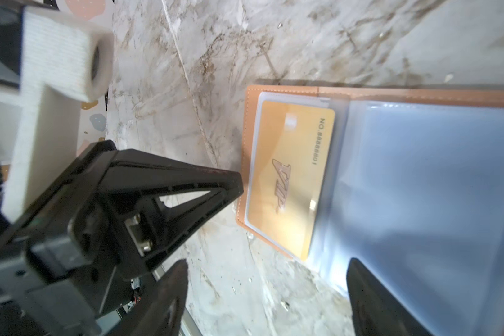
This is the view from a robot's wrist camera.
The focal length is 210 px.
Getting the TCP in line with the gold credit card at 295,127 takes 1.6 cm to the right and 4.2 cm up.
